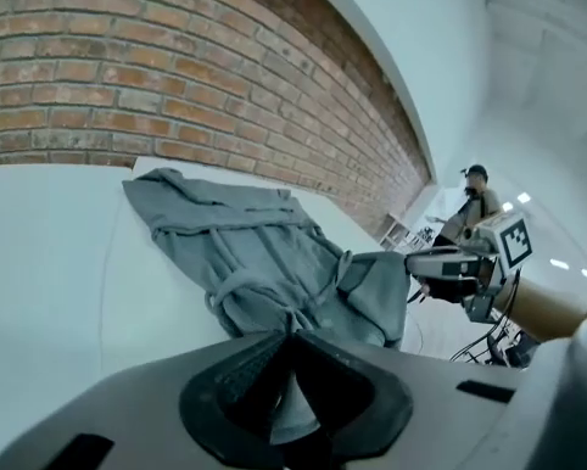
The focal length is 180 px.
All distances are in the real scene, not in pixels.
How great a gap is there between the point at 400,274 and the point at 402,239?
2266 mm

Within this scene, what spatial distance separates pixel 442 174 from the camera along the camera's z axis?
6.368 ft

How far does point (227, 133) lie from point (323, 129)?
1.399 ft

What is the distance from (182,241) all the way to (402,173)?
1.83 m

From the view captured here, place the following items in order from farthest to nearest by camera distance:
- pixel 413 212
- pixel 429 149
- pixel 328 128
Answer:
pixel 413 212 > pixel 429 149 > pixel 328 128

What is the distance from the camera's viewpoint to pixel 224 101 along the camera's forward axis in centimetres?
47.1

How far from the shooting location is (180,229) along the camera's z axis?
253mm

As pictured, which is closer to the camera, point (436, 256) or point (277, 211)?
point (436, 256)

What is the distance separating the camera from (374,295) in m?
0.24

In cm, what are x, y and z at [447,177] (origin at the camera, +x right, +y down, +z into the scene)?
(214.5, -82.5, 209.8)

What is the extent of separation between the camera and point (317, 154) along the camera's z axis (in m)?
0.83

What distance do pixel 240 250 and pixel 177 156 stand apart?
0.43 m

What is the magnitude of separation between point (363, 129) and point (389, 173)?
622 millimetres

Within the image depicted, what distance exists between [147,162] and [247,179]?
0.32 metres

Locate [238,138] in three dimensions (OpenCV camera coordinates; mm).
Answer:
(-186, -333, 574)

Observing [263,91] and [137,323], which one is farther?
[263,91]

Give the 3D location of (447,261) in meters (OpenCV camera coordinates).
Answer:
(0.209, 0.033, 0.207)

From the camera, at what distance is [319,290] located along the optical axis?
0.29 m

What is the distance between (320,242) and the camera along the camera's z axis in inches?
16.34

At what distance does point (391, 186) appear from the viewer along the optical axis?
1553mm

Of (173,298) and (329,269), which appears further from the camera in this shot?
(329,269)

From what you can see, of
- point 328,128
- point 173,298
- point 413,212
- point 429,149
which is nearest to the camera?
point 173,298

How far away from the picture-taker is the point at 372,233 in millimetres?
2035
